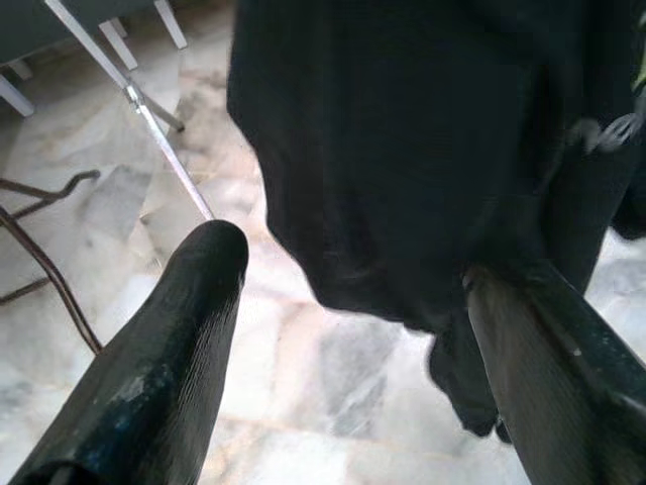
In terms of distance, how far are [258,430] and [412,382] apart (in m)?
0.291

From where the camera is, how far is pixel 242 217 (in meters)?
0.968

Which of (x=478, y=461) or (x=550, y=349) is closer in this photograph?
(x=550, y=349)

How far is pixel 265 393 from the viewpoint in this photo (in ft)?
2.502

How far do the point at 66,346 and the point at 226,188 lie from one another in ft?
1.656

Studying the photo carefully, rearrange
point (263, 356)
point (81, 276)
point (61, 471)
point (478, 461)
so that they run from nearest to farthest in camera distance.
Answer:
1. point (61, 471)
2. point (478, 461)
3. point (263, 356)
4. point (81, 276)

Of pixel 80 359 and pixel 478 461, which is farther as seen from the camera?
pixel 80 359

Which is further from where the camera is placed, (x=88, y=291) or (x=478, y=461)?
(x=88, y=291)

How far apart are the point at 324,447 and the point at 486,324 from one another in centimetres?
69.6

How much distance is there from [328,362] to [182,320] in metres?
0.740

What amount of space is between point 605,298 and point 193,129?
1.083 metres

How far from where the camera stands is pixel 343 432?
705mm

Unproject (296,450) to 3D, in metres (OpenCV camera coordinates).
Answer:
(-0.043, 0.355, 0.704)

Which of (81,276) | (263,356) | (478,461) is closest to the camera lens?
(478,461)

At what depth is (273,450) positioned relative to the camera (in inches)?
27.98

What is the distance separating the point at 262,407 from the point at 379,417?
0.214 m

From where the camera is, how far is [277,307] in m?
0.844

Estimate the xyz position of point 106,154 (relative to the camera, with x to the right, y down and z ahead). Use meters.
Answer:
(-0.626, -0.271, 1.173)

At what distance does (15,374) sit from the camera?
2.853ft

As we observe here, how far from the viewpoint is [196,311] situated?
6.6 cm

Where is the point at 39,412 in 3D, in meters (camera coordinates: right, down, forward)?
(-0.573, 0.338, 0.821)

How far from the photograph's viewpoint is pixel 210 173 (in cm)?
106.2

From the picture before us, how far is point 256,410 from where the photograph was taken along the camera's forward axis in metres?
0.749
